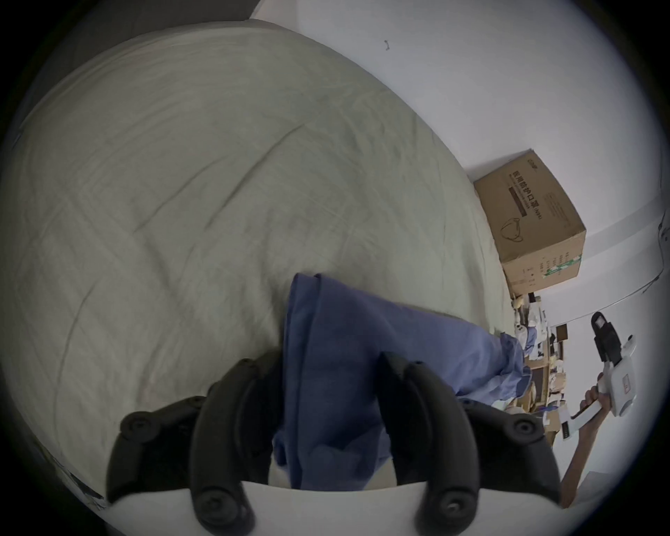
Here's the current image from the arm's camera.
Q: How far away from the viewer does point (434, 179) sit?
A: I'd estimate 0.364 m.
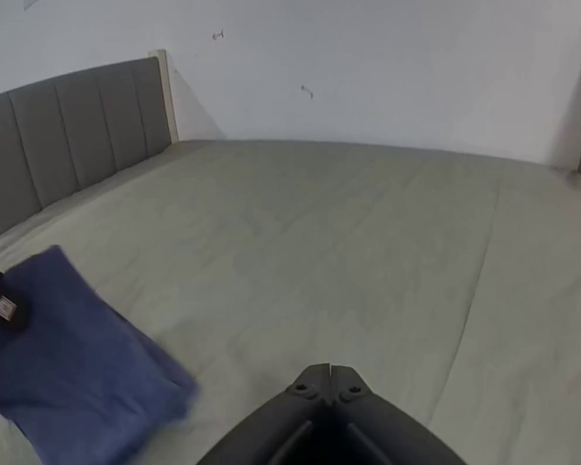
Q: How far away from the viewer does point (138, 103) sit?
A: I'd estimate 1.080 m.
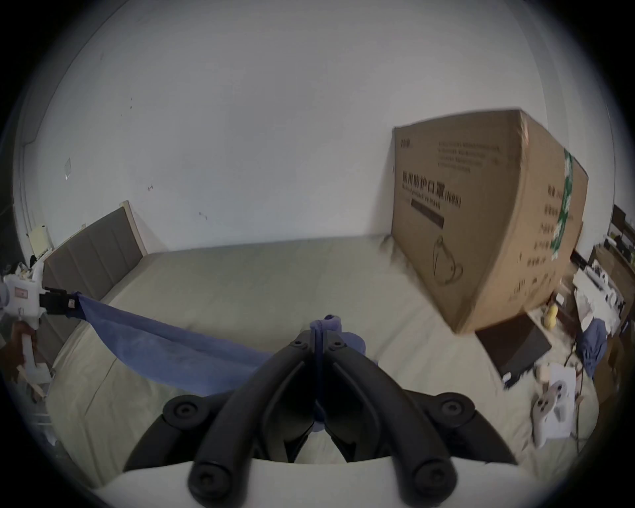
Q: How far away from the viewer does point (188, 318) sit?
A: I'd estimate 0.453 m.
